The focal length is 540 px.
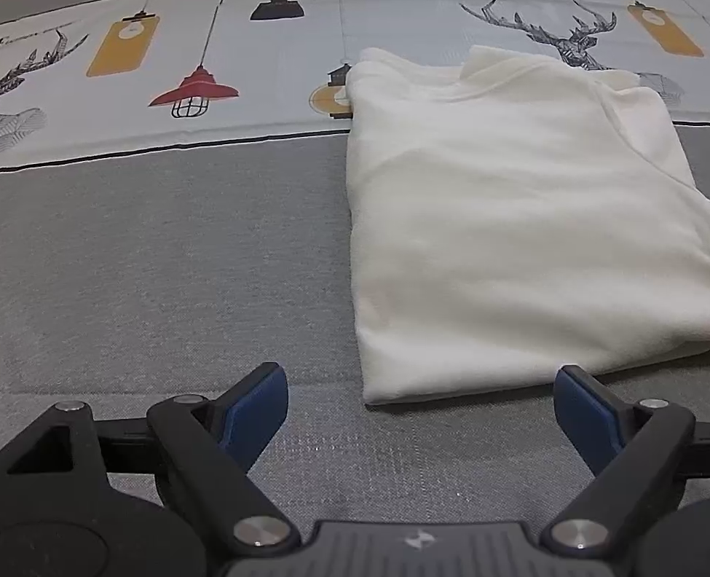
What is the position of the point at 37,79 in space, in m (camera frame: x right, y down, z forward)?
(-0.342, -0.206, 0.470)

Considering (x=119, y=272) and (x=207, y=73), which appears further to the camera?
(x=207, y=73)

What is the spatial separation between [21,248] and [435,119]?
0.312 meters

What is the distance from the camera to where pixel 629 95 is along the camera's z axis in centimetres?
36.3

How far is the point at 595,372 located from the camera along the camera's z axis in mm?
265

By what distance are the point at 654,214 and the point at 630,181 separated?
2.9cm

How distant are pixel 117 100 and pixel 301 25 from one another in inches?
7.87

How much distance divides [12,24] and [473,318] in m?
0.703

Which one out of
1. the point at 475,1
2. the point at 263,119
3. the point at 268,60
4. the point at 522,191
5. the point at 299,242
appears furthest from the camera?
the point at 475,1

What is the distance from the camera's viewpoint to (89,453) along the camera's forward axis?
7.9cm

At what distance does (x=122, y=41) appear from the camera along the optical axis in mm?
501

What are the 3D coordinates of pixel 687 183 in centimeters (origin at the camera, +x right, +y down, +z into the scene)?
(21.6, -6.7, 30.4)

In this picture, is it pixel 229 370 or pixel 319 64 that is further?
pixel 319 64

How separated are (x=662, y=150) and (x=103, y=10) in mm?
625

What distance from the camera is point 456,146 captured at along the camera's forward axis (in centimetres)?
32.5

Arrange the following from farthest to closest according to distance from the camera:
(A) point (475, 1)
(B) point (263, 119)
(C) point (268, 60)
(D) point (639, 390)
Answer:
(A) point (475, 1), (C) point (268, 60), (B) point (263, 119), (D) point (639, 390)

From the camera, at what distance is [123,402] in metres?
0.281

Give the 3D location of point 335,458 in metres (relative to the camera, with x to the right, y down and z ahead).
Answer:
(-0.011, 0.085, 0.262)

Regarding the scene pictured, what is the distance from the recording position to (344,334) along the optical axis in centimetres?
30.3

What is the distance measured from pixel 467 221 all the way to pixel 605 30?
388 millimetres

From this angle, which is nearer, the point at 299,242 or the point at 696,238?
the point at 696,238

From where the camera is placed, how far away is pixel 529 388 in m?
0.276

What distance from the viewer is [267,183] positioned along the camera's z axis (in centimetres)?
37.1
